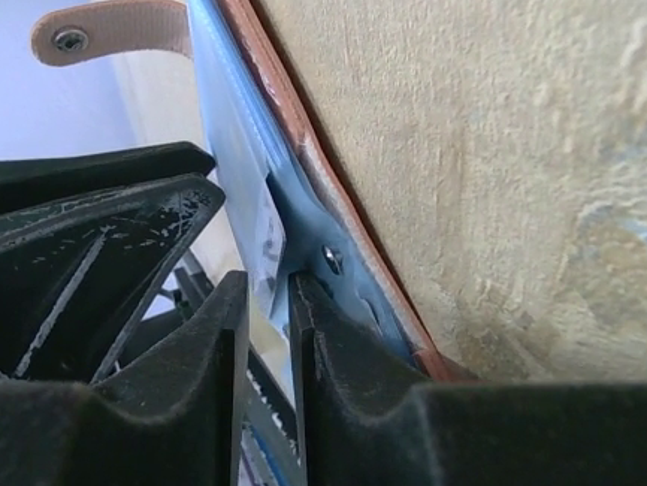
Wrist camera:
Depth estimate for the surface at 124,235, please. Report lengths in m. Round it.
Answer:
~0.17 m
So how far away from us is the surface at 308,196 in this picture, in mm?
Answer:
~122 mm
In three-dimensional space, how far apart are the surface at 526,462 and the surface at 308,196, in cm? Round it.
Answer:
~9 cm
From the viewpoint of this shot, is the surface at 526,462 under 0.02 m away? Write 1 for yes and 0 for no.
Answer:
0
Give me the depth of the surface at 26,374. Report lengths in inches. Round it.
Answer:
~7 in
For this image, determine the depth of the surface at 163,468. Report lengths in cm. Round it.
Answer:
~5 cm
